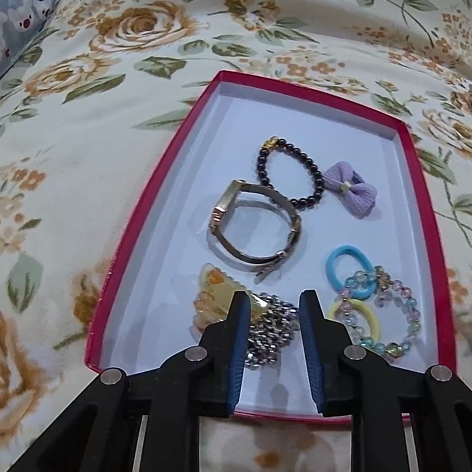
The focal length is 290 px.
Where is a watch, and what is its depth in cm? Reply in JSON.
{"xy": [255, 229], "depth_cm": 19.8}
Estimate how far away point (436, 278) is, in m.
0.185
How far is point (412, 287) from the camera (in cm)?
19.6
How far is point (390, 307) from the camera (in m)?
0.178
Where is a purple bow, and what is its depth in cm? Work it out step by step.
Pixel: (350, 188)
Edges: (329, 167), (372, 210)
Size in pixels = √((372 - 329)² + (210 - 167)²) = 61 px
Real size ≈ 5.1 cm
Depth = focal length × real size / size in pixels = 290 × 5.1 / 61 = 24.2 cm
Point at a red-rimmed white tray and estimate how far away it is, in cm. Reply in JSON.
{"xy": [404, 199], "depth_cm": 24.7}
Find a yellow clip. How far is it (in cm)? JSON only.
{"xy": [218, 294], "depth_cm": 14.8}
